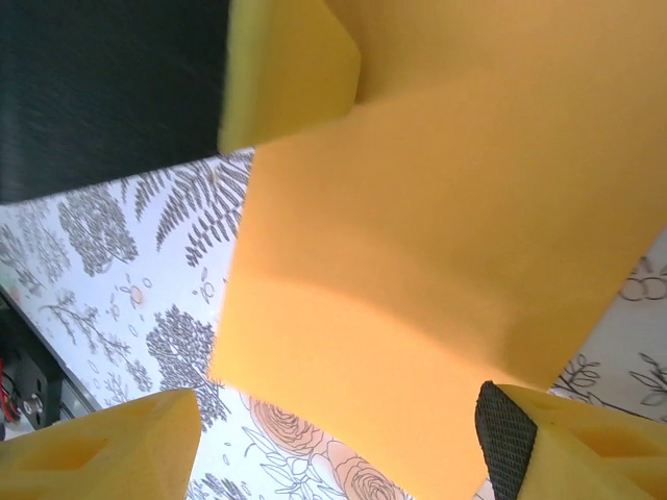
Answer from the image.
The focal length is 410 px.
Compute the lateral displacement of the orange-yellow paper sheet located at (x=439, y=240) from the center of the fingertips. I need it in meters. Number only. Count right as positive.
+0.027
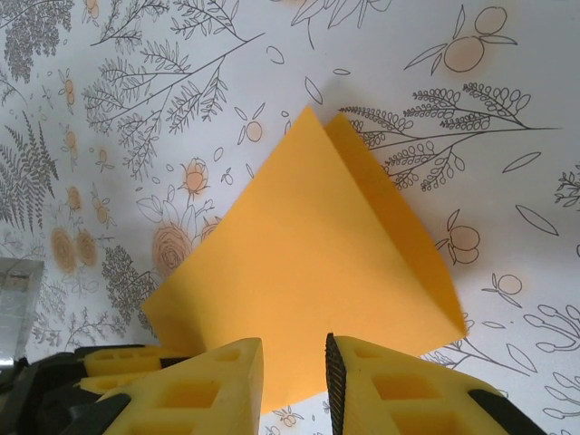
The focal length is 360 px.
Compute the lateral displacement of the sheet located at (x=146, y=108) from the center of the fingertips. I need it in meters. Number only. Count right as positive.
-0.085
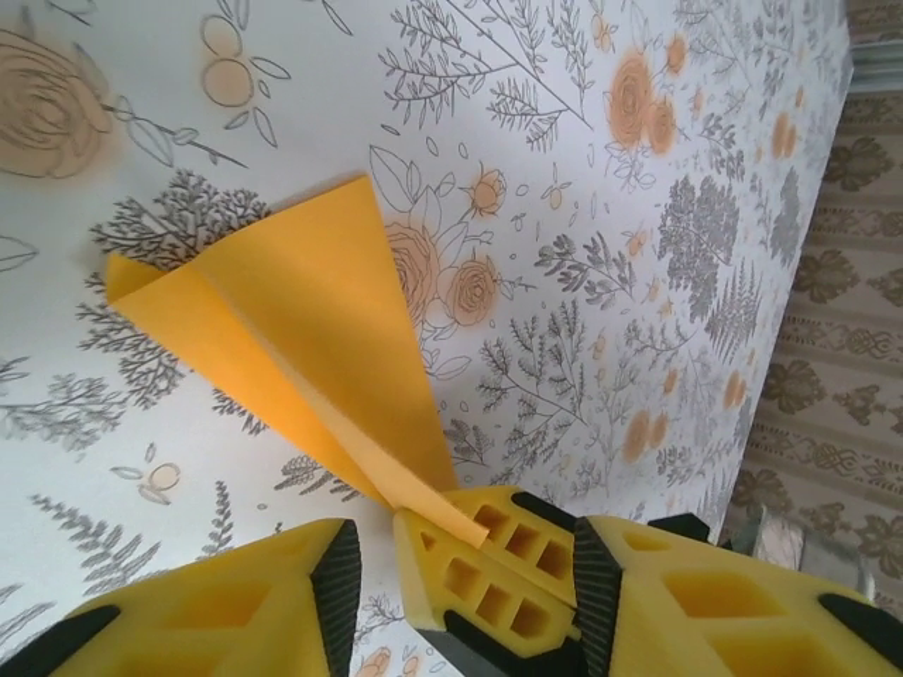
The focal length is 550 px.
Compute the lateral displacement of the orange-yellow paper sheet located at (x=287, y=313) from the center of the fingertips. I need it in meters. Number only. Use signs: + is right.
-0.050
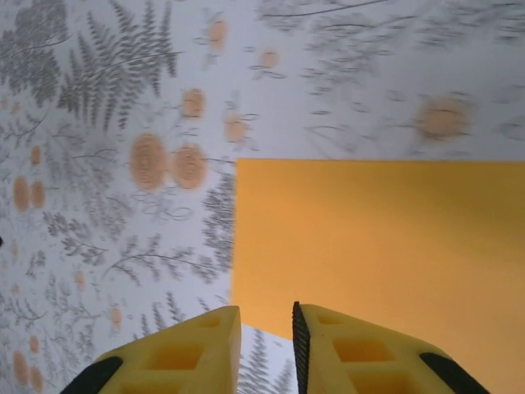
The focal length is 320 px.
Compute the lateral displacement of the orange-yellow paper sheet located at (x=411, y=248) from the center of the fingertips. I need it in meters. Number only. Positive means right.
+0.062
